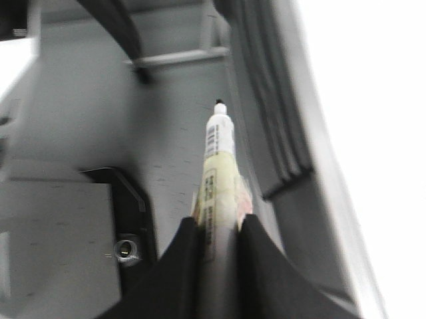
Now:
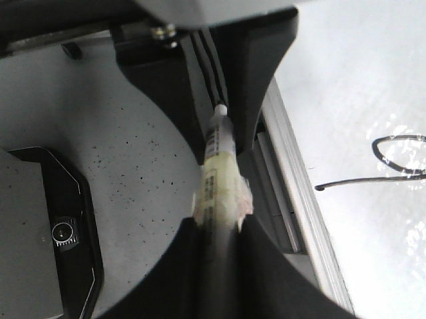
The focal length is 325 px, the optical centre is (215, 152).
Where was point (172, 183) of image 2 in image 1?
hidden
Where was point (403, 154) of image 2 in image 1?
out of view
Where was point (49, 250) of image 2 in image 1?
[113, 267]
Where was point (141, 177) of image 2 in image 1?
hidden
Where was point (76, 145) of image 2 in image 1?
[141, 164]
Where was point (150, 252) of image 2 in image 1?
hidden
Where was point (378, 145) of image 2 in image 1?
out of view
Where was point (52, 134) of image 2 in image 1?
[120, 154]
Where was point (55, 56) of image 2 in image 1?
[125, 80]
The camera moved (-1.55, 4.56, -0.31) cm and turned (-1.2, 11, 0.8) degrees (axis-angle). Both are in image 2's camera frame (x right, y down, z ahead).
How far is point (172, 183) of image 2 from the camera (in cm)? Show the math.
In image 1: hidden, so can't triangulate
Estimated depth ≈ 107.3 cm
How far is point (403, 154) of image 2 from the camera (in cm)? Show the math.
In image 1: out of view, so can't triangulate
Estimated depth ≈ 23.4 cm
